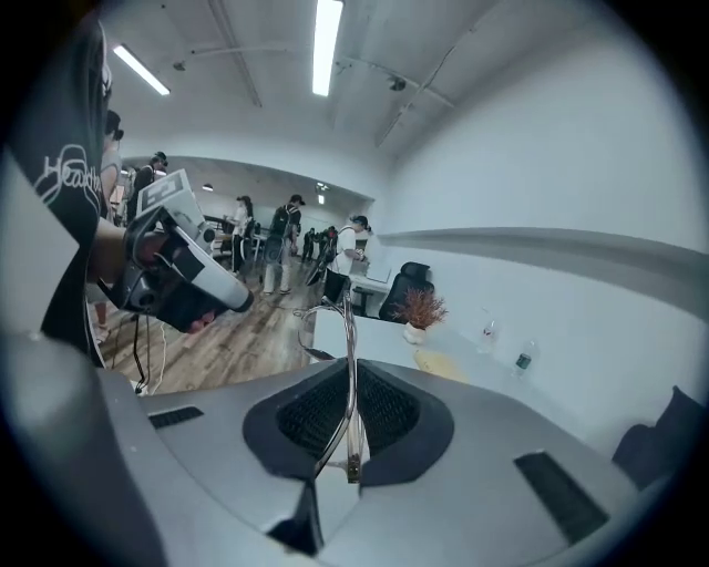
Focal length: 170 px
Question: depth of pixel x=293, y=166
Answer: about 2.50 metres

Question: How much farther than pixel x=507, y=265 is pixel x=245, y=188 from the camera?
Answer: about 2.45 metres

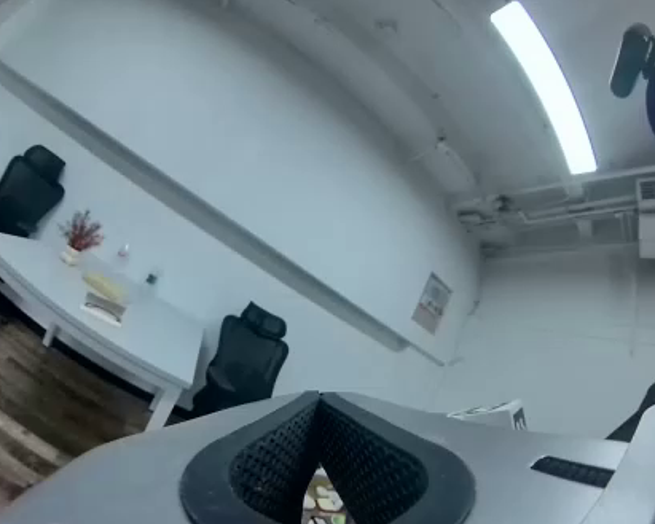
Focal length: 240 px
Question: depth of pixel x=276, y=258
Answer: about 1.83 metres

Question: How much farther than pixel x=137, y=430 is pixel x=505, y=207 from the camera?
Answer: about 1.13 metres

